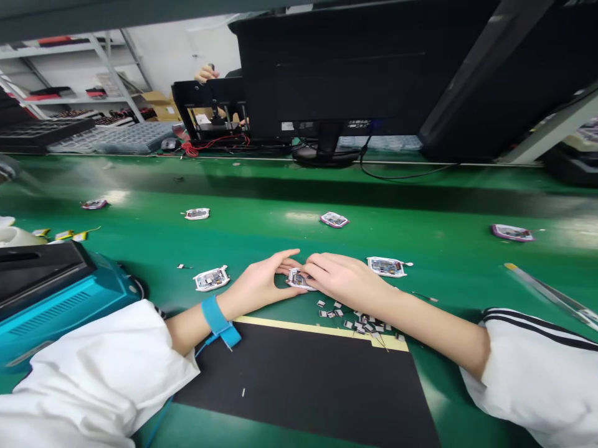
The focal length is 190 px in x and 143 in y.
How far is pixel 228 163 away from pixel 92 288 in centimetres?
54.9

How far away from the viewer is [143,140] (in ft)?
1.996

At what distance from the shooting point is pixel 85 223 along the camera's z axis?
34.5 centimetres

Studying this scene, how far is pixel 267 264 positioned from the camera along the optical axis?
0.248 m

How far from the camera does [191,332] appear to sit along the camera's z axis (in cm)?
19.1

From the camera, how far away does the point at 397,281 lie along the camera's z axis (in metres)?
0.314

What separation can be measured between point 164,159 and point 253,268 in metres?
0.660

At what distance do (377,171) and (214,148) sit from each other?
511 millimetres

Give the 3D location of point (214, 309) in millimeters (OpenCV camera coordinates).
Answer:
(-100, 134, 210)

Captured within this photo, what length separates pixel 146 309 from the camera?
0.183 m

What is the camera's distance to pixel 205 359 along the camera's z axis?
0.200 meters

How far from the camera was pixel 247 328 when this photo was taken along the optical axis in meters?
0.229

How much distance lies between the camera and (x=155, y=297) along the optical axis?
0.245 metres

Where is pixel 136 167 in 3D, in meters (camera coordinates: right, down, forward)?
(-0.596, -0.277, 0.614)

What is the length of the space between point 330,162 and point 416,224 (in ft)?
1.151

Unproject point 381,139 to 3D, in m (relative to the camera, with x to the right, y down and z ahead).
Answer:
(0.248, -0.350, 0.679)

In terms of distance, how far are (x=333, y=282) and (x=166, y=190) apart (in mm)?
757
